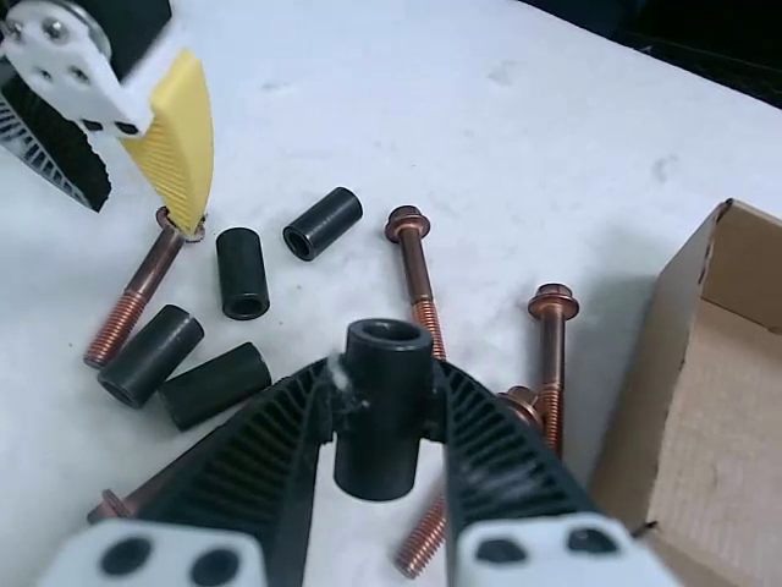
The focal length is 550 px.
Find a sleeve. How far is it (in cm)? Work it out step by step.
Location: (384, 433)
Endpoints: (379, 501), (385, 320)
Size in the image = √((385 − 379)² + (501 − 320)²) = 181 px
Physical size ≈ 4.2 cm
Distance = focal length × physical size / size in the image = 550 × 4.2 / 181 = 12.8 cm
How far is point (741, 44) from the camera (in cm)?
62.7
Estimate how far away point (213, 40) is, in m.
0.314
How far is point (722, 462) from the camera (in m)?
0.209
